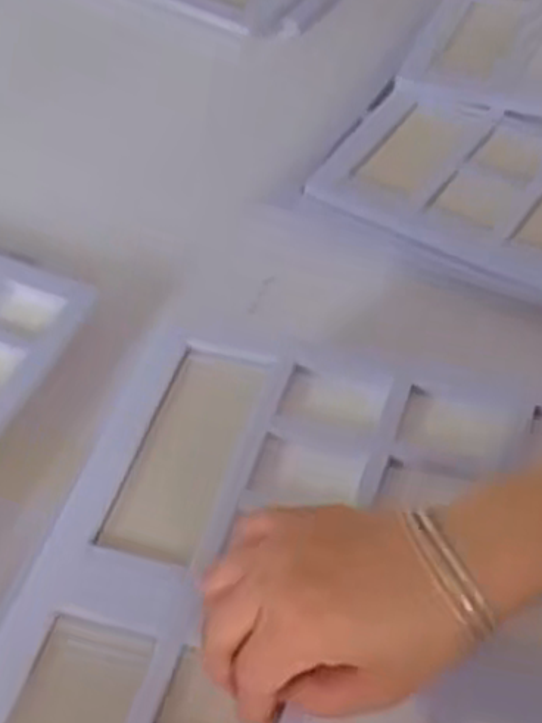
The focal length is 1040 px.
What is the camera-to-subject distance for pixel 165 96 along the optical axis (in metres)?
1.02

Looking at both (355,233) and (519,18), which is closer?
(355,233)

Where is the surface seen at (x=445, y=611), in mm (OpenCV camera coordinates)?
(65, 94, 381)

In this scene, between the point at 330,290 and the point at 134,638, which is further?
the point at 330,290

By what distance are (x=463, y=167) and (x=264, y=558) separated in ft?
1.44

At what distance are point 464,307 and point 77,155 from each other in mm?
516

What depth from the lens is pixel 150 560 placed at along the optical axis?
1.628ft

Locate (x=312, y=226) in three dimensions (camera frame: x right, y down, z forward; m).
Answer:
(0.030, -0.094, 0.749)

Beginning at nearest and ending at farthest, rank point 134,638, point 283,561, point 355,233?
1. point 283,561
2. point 134,638
3. point 355,233

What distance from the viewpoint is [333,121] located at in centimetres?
98.0

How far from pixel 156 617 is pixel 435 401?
7.44 inches

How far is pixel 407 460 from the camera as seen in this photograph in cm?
52.6

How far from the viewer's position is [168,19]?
0.98 metres

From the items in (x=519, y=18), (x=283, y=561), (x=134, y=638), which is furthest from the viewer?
(x=519, y=18)

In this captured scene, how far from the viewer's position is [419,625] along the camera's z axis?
1.252 ft

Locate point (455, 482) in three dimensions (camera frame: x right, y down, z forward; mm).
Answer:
(93, 61, 520)

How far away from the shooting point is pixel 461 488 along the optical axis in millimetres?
518

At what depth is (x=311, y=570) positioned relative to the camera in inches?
15.29

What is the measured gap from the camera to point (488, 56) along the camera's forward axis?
2.778 ft

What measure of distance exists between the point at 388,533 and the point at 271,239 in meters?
0.39

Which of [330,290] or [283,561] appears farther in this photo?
[330,290]

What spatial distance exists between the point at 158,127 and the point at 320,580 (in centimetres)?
73.2

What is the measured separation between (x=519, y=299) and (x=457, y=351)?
0.05m
